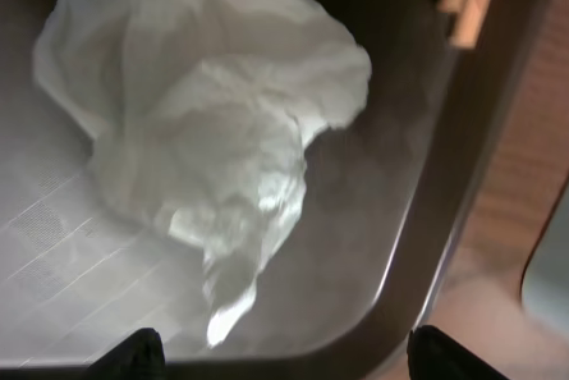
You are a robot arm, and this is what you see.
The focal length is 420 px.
Would a move to the left bring the gripper in line with the brown tray at 388,291? Return a boolean. false
Tell me how to nudge the arm so it's aiming right at the crumpled white tissue at 206,113. Reply in plain English. Move 1.7cm left and 4.9cm up.
How far forward until the jaws are level with the brown tray at 388,291? Reply in plain English. Roughly 6.2cm ahead of the tips.
Along the line the hand is pointing, how far ahead of the fingertips does the crumpled white tissue at 206,113 lie? Reply in plain English. 2.2cm forward.
